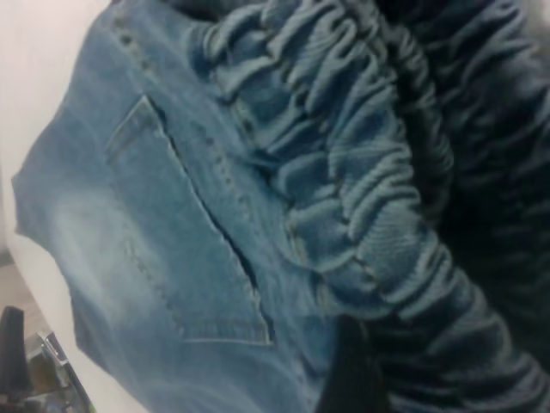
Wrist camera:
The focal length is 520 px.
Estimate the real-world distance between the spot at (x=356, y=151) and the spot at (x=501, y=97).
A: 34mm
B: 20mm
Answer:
A
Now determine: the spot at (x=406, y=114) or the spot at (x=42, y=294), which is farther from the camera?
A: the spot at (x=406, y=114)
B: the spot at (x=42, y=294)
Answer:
B
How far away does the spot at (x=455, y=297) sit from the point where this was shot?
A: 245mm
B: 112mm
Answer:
B
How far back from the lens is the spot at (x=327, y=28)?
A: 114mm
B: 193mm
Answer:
A
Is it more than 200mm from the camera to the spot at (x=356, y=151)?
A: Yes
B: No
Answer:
B
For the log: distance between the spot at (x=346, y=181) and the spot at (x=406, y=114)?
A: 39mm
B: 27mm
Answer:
B
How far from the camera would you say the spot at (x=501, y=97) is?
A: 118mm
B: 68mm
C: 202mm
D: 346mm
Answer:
A
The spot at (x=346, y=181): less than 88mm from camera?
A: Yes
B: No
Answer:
B
